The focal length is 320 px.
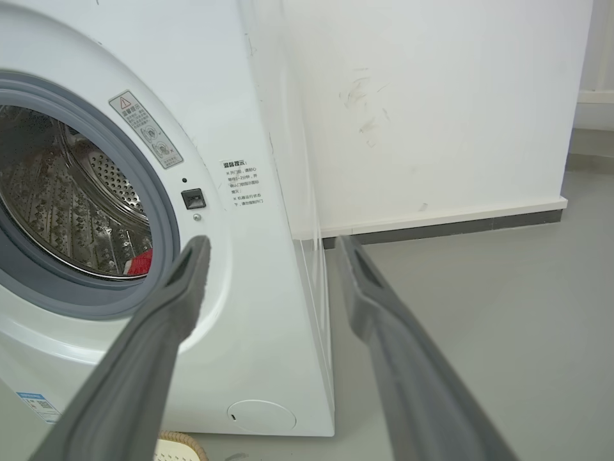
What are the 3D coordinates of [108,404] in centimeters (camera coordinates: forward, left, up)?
(5.4, 3.7, -3.3)

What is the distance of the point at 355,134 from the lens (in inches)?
34.36

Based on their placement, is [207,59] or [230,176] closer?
[207,59]

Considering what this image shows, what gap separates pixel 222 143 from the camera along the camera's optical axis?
28.0cm

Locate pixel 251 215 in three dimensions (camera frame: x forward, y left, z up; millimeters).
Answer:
(318, 57, 16)

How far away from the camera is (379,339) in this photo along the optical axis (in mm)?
80

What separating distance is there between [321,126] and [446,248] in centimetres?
50.3

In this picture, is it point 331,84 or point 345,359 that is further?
point 331,84

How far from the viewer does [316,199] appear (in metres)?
0.972

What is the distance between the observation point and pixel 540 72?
0.785m

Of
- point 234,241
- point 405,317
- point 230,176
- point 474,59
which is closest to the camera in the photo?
point 405,317

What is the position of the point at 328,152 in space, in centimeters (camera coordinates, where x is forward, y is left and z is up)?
(89.9, -5.7, 22.0)

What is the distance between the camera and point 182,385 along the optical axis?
1.579 ft

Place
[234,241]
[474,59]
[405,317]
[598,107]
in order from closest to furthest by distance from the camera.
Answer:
[405,317], [234,241], [474,59], [598,107]

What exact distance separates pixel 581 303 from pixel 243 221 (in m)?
0.788

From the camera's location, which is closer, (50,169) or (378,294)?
(378,294)

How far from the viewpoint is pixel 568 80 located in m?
0.794

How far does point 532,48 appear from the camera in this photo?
760 millimetres

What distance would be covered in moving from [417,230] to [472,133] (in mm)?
303

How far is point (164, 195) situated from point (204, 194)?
0.157ft

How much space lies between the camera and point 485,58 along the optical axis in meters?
0.774

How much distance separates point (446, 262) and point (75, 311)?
871 mm

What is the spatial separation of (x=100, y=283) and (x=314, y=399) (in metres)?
0.392
